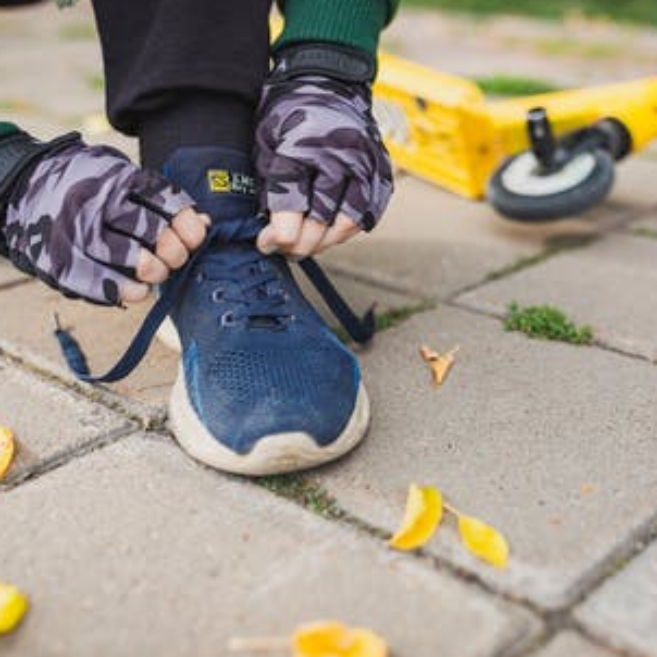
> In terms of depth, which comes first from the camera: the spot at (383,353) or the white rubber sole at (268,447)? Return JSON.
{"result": "white rubber sole at (268,447)"}
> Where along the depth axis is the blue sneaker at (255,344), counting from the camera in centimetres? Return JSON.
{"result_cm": 87.4}
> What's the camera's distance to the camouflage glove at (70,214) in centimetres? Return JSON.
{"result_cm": 83.3}
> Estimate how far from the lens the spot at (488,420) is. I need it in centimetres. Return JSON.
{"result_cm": 89.7}
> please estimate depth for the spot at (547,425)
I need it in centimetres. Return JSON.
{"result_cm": 89.2}
